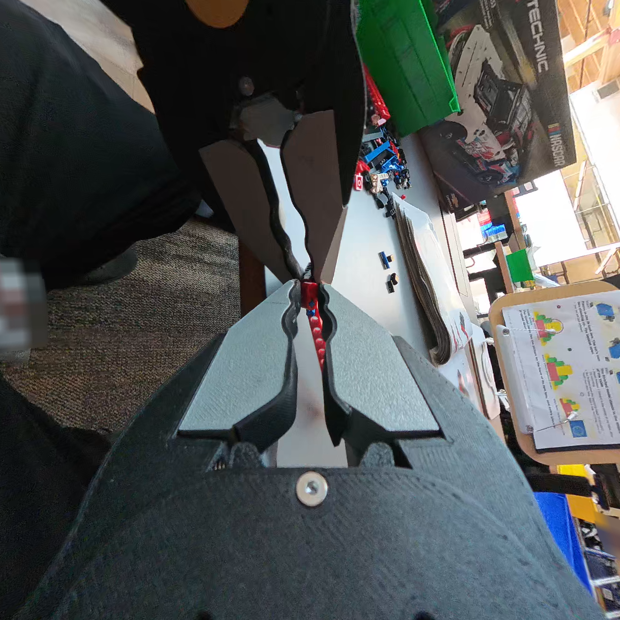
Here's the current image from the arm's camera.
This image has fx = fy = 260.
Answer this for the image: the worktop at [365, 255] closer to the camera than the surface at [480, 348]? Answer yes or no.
Yes

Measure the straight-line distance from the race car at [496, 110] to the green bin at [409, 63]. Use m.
Around 0.318 meters

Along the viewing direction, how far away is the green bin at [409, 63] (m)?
Around 0.396 meters

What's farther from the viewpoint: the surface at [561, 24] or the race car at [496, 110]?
The surface at [561, 24]

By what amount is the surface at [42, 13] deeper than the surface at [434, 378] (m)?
Around 0.627 meters

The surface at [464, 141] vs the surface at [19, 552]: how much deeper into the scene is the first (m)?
Around 0.481 meters

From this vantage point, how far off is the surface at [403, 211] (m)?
Around 0.399 meters

